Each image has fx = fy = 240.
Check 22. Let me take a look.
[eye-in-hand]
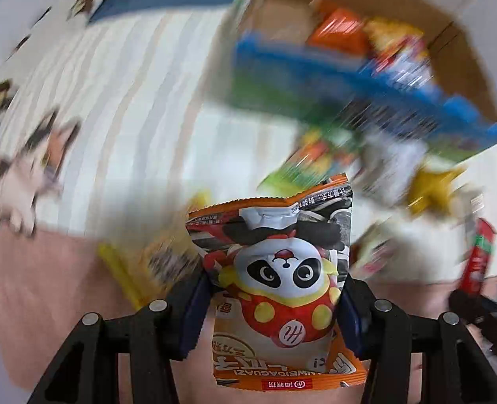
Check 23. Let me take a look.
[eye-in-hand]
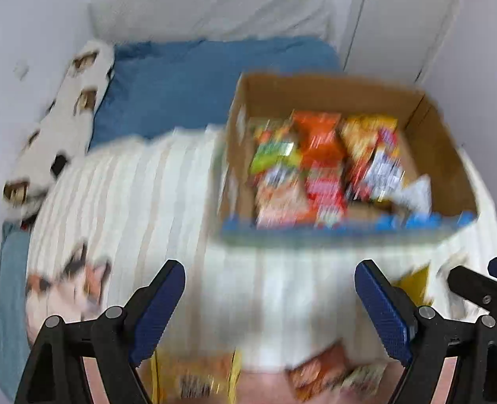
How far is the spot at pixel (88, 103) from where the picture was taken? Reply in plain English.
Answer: Around 84.1 centimeters.
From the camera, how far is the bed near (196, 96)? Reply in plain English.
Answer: I'd estimate 95.0 centimeters.
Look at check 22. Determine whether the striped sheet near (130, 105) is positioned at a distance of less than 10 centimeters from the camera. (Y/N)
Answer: N
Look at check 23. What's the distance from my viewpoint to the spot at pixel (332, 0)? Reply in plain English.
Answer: Roughly 100.4 centimeters from the viewpoint.
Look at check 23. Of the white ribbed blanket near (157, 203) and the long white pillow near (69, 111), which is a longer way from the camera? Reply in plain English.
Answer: the long white pillow
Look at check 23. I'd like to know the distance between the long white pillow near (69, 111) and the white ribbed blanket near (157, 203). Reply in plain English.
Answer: Estimated: 90.0 centimeters.
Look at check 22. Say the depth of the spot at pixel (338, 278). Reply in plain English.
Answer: Estimated at 8.7 centimeters.
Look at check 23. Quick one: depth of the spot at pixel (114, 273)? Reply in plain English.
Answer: About 28.8 centimeters.
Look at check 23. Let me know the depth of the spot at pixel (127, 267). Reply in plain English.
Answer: Around 29.5 centimeters.
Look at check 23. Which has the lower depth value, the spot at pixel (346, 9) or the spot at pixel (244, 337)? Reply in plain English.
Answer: The spot at pixel (244, 337) is closer to the camera.
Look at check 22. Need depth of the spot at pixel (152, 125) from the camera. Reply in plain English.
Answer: Around 23.4 centimeters.
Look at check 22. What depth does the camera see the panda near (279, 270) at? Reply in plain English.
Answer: Somewhere near 8.9 centimeters.
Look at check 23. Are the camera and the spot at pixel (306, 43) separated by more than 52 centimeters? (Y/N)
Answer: Y
